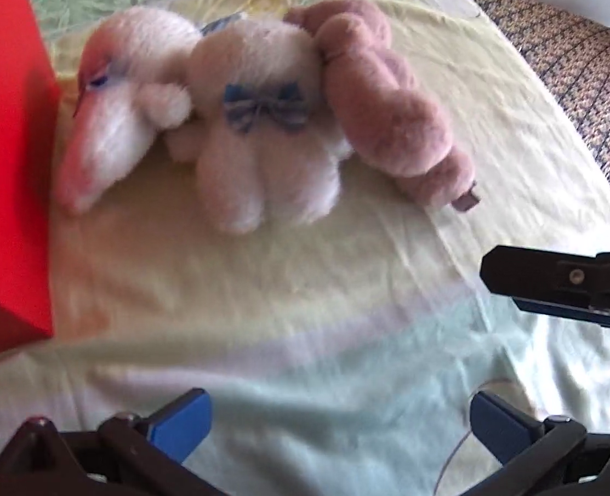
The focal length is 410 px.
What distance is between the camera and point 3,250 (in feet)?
0.478

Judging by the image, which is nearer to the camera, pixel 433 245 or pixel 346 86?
pixel 346 86

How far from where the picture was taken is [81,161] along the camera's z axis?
6.62 inches

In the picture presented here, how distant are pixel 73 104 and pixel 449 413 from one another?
311mm

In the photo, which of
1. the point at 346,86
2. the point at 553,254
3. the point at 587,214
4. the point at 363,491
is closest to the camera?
the point at 553,254

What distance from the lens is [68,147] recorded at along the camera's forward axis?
0.183 meters

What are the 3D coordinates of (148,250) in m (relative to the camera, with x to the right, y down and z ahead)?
(-0.082, 0.000, 0.204)

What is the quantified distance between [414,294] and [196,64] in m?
0.163

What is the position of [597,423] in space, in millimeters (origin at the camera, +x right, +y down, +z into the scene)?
(169, 99, 176)

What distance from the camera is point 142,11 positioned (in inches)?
7.47

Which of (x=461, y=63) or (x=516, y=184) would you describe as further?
(x=461, y=63)

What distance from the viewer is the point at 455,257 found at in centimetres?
21.6

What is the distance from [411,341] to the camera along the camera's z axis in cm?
19.3

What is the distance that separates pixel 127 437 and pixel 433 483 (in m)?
0.147

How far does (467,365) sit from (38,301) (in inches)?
8.68

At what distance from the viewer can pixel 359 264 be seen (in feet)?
0.689

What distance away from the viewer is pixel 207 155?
0.190 m

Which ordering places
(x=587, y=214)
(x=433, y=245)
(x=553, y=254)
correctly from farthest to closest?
(x=587, y=214)
(x=433, y=245)
(x=553, y=254)

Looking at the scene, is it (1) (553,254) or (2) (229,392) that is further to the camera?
(2) (229,392)

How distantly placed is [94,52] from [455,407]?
0.882 ft

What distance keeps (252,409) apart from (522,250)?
131 millimetres

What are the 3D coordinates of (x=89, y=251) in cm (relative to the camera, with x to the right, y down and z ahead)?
(-11.8, -0.1, 20.1)

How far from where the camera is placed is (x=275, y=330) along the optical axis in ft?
0.626
